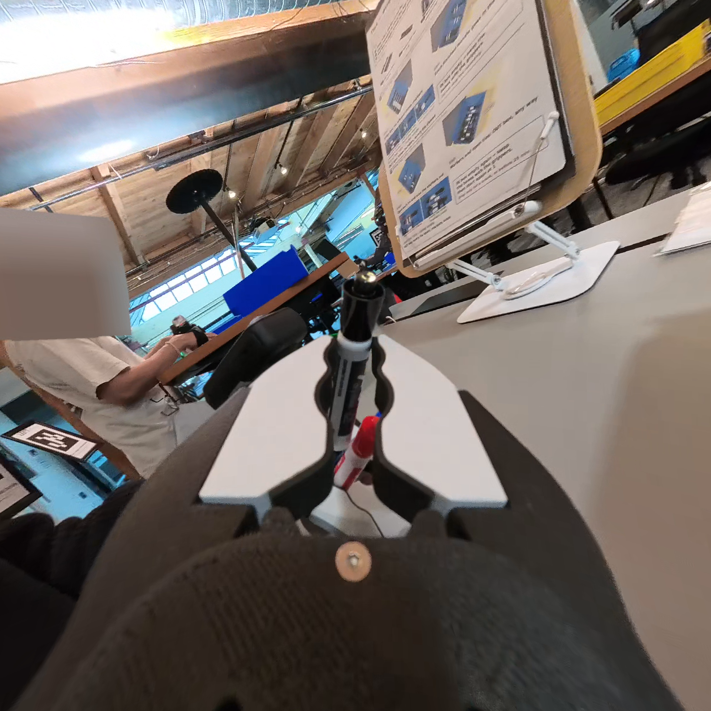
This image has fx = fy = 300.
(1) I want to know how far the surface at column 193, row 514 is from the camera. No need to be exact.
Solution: The surface at column 193, row 514 sits 0.06 meters from the camera.
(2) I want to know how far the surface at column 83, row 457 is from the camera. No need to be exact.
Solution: The surface at column 83, row 457 sits 1.36 meters from the camera.
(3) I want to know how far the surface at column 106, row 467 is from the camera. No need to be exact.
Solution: The surface at column 106, row 467 sits 2.36 meters from the camera.
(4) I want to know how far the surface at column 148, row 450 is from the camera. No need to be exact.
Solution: The surface at column 148, row 450 sits 1.01 meters from the camera.
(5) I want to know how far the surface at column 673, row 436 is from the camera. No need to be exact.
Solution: The surface at column 673, row 436 sits 0.19 meters from the camera.
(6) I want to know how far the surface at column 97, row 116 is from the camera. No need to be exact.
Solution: The surface at column 97, row 116 sits 2.01 meters from the camera.
